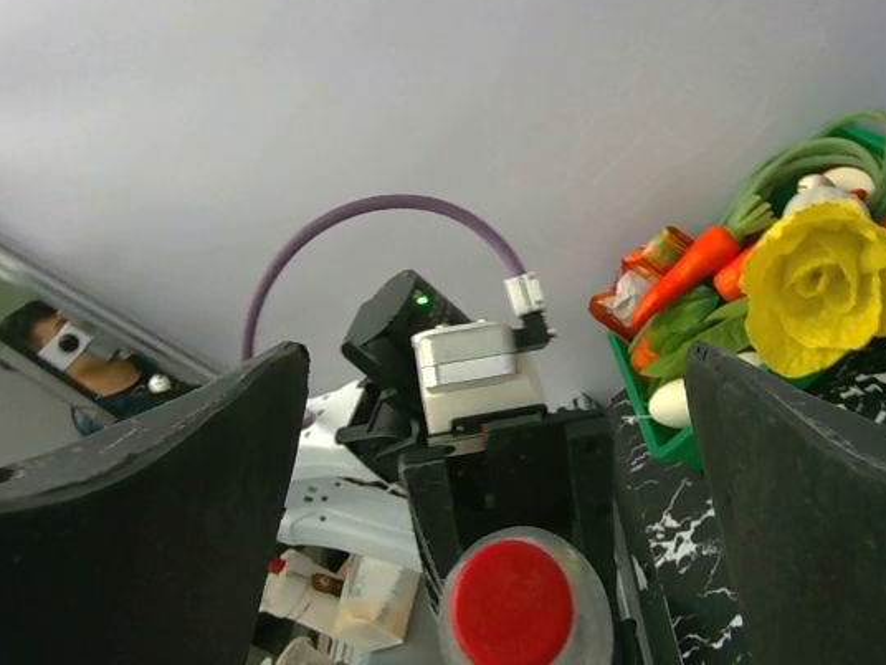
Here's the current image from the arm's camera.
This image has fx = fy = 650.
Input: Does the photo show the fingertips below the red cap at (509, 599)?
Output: No.
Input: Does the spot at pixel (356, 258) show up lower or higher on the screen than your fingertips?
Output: In the photo, the spot at pixel (356, 258) appears higher than the fingertips.
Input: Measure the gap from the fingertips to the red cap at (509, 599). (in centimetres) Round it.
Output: That's about 6 cm.
